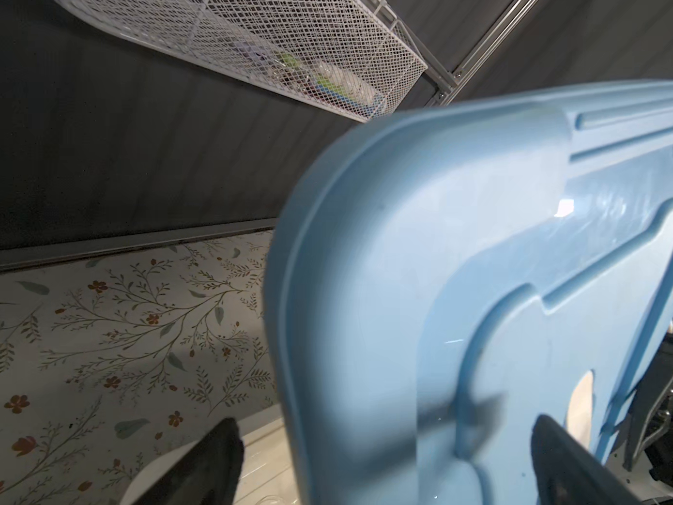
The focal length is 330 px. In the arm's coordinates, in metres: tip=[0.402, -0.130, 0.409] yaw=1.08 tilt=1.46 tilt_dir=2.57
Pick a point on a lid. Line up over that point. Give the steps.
Lid: at (486, 245)
Going straight down, the gripper lands at: (382, 437)
Gap right in the image ≈ -0.013 m (as if seen from straight overhead; perspective puts the point's pixel right of the landing spot)
Gap up in the image ≈ 0.014 m
Image right, in the arm's axes = (cos(yaw), sin(yaw)) = (cos(1.08), sin(1.08)) = (0.471, 0.882)
Image up, in the arm's axes = (-sin(yaw), cos(yaw)) = (-0.882, 0.471)
Move = gap right · image right + gap up · image up = -0.013 · (0.471, 0.882) + 0.014 · (-0.882, 0.471) = (-0.018, -0.005) m
Target = tip + move = (0.402, -0.130) + (-0.018, -0.005) = (0.384, -0.135) m
Distance to move = √((-0.018)² + (-0.005)²) = 0.019 m
Lined up to begin with (within 0.02 m)? 0.019 < 0.02, so yes
